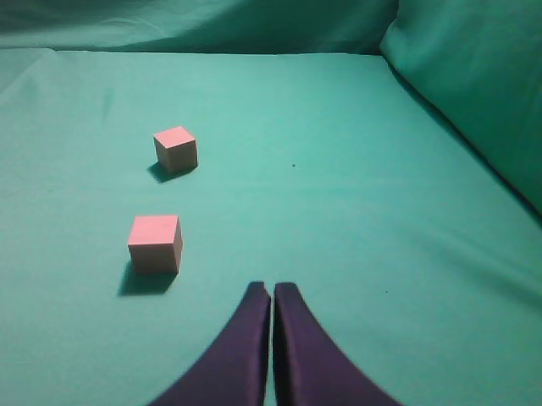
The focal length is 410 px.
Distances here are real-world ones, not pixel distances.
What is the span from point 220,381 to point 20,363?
0.232 meters

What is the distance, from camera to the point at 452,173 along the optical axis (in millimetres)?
398

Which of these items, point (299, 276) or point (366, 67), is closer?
point (299, 276)

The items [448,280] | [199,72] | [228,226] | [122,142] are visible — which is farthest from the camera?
[199,72]

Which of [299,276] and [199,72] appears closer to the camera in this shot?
[299,276]

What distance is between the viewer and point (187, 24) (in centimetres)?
66.1

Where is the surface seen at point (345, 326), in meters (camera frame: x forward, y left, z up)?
(0.265, -0.046, -0.088)

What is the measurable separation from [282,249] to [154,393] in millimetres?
132

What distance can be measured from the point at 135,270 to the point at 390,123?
325mm

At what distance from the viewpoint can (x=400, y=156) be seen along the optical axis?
42.4 cm

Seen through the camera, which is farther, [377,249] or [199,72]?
[199,72]

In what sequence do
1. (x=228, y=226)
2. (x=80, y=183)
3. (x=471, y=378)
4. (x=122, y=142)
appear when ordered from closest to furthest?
(x=471, y=378) → (x=228, y=226) → (x=80, y=183) → (x=122, y=142)

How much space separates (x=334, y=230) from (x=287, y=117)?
20.0 cm

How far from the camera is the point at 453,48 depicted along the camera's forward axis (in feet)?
1.476

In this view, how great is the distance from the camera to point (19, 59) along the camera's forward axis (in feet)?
2.082

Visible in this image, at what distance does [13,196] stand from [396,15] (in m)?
0.587

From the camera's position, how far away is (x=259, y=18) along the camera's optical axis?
65.9cm

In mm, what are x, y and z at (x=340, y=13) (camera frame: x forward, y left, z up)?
(662, -108, 276)

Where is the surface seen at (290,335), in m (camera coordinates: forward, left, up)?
(0.086, -0.004, -0.031)

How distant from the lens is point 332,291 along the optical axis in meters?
0.287

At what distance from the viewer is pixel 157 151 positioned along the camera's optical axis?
1.321 ft

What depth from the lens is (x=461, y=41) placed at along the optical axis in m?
0.435

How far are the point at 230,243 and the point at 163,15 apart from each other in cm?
48.4
